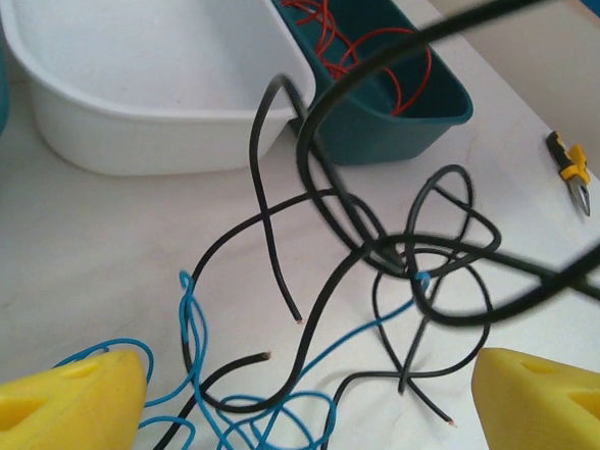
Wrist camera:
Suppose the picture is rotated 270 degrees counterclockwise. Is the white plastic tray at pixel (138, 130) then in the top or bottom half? top
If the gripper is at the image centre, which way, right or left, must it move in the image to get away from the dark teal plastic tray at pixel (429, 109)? left
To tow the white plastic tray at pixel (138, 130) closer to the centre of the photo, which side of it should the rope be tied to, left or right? right
